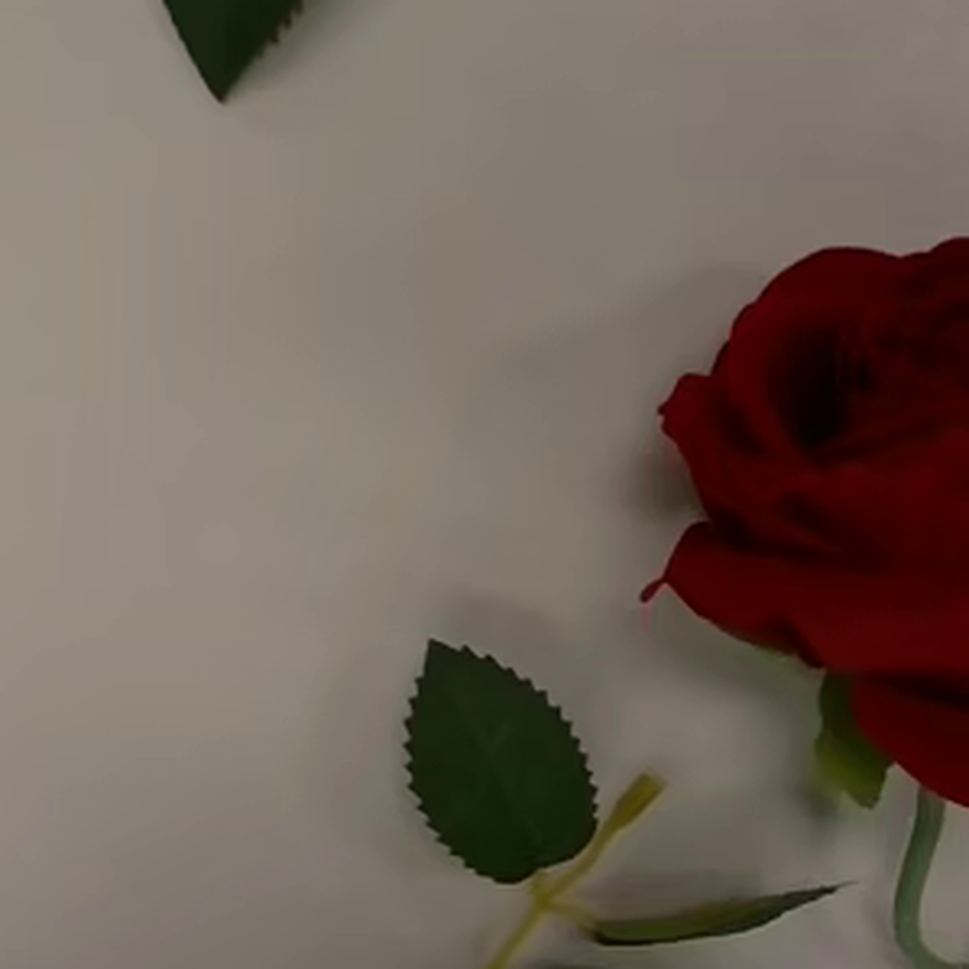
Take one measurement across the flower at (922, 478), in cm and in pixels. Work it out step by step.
Physical span ≈ 7.9 cm
Endpoints: (922, 254), (922, 782)
Span in the image = 782 - 254 = 528 px
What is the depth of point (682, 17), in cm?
21.0
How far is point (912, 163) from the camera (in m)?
0.220
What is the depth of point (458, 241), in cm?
20.8
